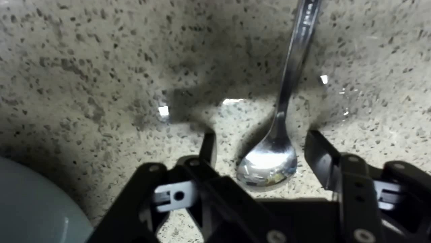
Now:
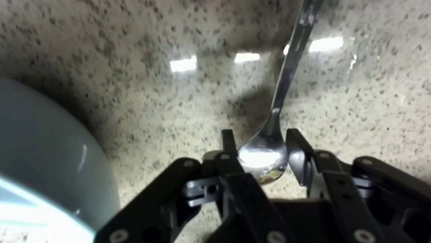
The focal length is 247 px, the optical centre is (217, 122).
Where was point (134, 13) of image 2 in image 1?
[124, 80]
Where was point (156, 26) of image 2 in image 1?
[146, 91]
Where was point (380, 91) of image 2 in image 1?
[377, 141]
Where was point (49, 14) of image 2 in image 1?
[37, 84]
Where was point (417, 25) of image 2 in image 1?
[403, 78]
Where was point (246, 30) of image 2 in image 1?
[237, 90]
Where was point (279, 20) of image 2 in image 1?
[269, 80]
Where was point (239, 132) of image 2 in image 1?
hidden
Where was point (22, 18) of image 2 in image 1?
[9, 90]
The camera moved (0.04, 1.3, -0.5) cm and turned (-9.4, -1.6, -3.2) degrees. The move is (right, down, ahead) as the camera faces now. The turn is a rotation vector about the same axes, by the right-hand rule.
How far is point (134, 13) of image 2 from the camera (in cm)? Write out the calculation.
Match in image 1: (124, 80)
Lens distortion: small
Corrected for the turn = (124, 80) rotated by (9.4, 1.6, 3.2) degrees = (132, 32)
Parallax in y = 32 - 13 = 19 px
Pixels from centre = 32 - 122 = -90 px
Depth = (focal length × move down - pixels from centre × move ahead) / parallax = (247 × 1.3 - (-90) × (-0.5)) / 19 = (321.1 - 45) / 19 = 276.1 / 19 = 14.5 cm
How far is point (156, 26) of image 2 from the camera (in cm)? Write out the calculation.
Match in image 1: (146, 91)
Lens distortion: small
Corrected for the turn = (146, 91) rotated by (9.4, 1.6, 3.2) degrees = (154, 45)
Parallax in y = 45 - 26 = 19 px
Pixels from centre = 45 - 122 = -77 px
Depth = (focal length × move down - pixels from centre × move ahead) / parallax = (247 × 1.3 - (-77) × (-0.5)) / 19 = (321.1 - 38.5) / 19 = 282.6 / 19 = 14.9 cm
